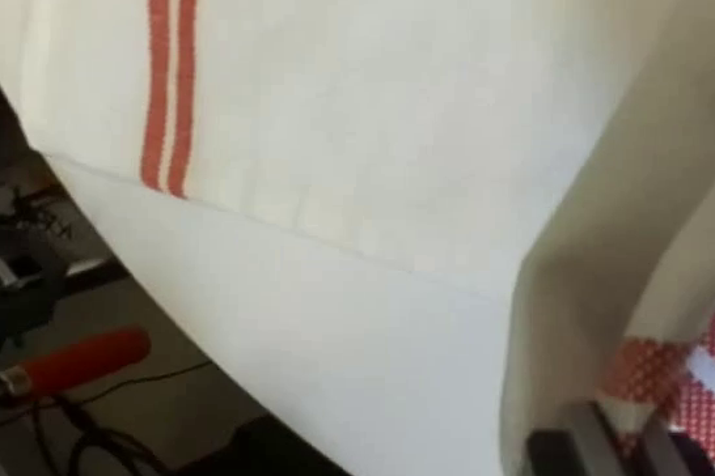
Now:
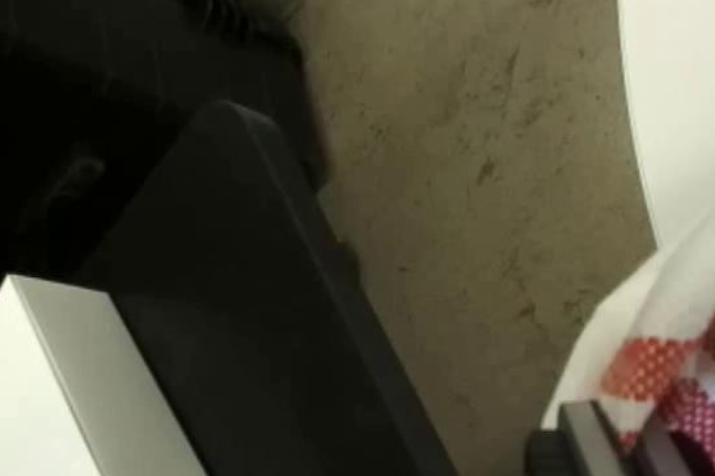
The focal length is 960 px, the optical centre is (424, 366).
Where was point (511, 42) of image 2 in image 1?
out of view
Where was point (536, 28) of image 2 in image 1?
out of view
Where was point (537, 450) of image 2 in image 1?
on the gripper
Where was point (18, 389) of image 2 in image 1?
out of view
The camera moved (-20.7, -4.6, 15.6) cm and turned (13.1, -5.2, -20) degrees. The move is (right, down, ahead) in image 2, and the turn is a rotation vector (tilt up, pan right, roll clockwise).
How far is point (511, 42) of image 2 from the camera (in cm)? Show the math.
Same point in image 1: out of view, so can't triangulate
Estimated depth ≈ 142.6 cm
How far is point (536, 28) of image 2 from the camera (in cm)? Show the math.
Same point in image 1: out of view, so can't triangulate
Estimated depth ≈ 139.4 cm
